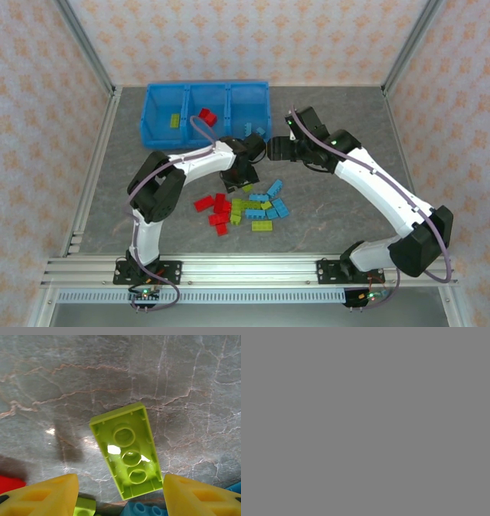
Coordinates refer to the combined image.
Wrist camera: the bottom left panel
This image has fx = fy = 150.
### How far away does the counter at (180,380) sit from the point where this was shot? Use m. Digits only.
0.089

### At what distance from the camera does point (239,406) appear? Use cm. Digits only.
10.0

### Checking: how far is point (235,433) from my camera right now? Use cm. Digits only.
10.9

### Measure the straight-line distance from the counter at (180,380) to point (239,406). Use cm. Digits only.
4.8

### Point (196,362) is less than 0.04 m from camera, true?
No.

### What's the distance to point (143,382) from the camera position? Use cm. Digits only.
8.7

